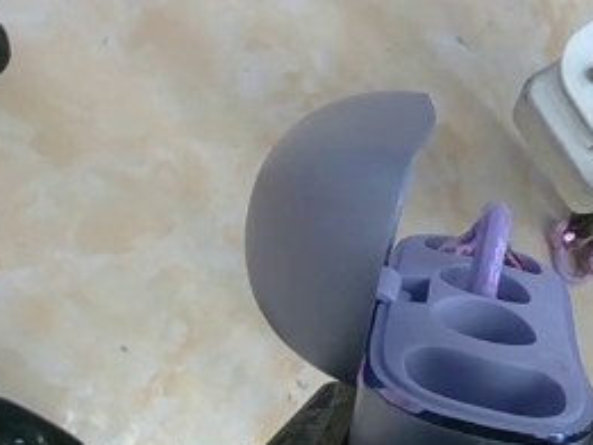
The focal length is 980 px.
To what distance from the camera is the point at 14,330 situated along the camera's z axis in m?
0.30

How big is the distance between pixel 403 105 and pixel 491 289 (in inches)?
1.13

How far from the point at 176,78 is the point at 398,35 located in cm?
11.3

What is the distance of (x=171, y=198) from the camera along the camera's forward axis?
13.59 inches

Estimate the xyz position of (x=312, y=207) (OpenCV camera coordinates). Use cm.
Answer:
(0.3, -0.2, 12.8)

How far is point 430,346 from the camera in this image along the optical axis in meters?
0.11

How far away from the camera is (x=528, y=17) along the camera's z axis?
484 mm

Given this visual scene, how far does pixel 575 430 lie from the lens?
10.4 cm

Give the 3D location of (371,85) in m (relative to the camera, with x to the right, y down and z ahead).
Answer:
(0.032, -0.057, 0.412)

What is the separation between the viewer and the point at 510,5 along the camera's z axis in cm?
48.0

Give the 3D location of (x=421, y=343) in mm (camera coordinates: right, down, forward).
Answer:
(15, 14, 112)

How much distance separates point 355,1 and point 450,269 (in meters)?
0.31

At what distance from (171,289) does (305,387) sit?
0.183 ft

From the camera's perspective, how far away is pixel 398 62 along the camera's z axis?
16.74 inches

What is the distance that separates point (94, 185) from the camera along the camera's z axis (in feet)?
1.09

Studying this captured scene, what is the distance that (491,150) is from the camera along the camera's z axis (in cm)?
43.1
